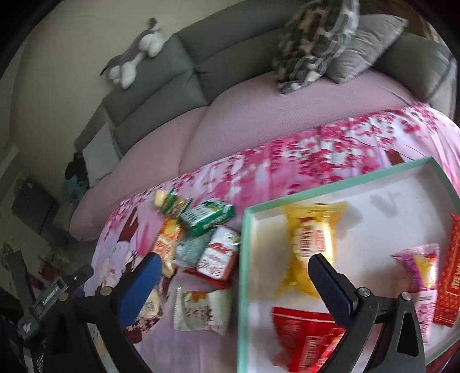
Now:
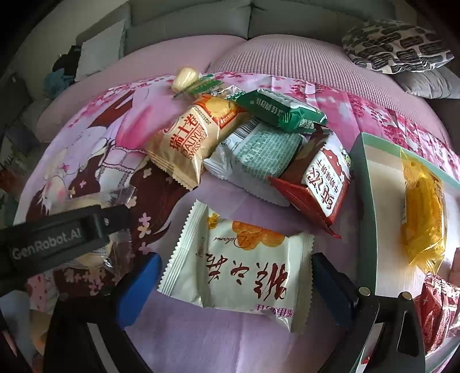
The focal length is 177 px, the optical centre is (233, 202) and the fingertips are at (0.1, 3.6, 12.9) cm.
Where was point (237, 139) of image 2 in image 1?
[180, 248]
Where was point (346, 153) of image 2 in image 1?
[233, 234]
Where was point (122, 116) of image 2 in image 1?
[135, 232]
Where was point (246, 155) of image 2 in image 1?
[184, 256]
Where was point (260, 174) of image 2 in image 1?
[191, 265]
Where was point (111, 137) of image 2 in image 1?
[133, 249]
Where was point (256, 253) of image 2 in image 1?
[199, 303]
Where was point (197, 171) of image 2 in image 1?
[170, 268]
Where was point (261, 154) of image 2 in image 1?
[190, 253]
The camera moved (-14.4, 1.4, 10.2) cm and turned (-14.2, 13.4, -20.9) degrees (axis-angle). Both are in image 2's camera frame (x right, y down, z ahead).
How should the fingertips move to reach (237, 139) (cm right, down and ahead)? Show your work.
Match in image 1: (180, 248)
Lens distortion: small
Without the rotation = (180, 248) rotated by (14.2, -13.4, 20.9) degrees = (126, 175)
Shift in x = 126 - 237 = -111 px
Pixels from centre = 126 - 233 = -107 px
Depth = (focal length * move right - pixels from centre * move ahead) / shift = (177 * (-14.4) - (-107) * 10.2) / (-111) = (-2548.8 - (-1091.4)) / (-111) = -1457.4 / (-111) = 13.1 cm
Right of the camera ≈ 0.3 cm
Down from the camera ≈ -4.9 cm
From the fingertips = (right, down, depth) - fingertips = (0.3, -4.9, 13.1) - (0.1, 3.6, 12.9) = (0.2, -8.5, 0.2) cm
Would closing now pinch that exact spot? no
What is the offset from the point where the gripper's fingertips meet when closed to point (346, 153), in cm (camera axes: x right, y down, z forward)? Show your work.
Match in image 1: (233, 234)
Lens distortion: too large to triangulate
Depth by eye ≈ 11.3 cm
Right of the camera ≈ 8.7 cm
Down from the camera ≈ -3.8 cm
From the fingertips = (right, down, depth) - fingertips = (8.7, -3.8, 11.3) - (0.1, 3.6, 12.9) = (8.6, -7.4, -1.6) cm
Would closing now pinch that exact spot? no
